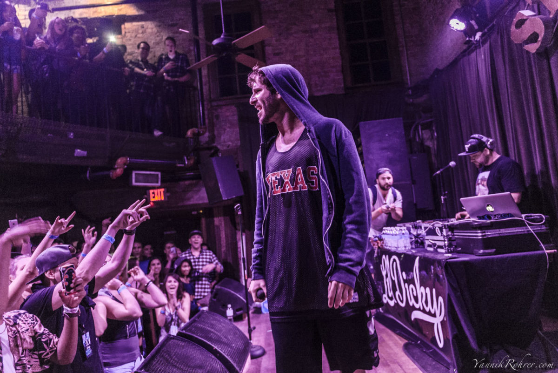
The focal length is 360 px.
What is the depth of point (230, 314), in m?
5.75
